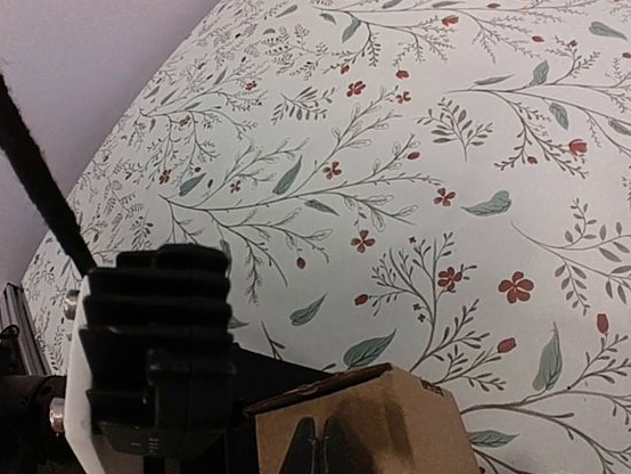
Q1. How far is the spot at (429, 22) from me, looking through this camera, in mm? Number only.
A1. 291

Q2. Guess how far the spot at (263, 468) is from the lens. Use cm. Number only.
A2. 10.6

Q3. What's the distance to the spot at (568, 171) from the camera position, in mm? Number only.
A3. 184

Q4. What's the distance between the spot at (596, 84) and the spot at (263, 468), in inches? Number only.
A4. 10.9

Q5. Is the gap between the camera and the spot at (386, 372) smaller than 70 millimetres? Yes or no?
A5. no

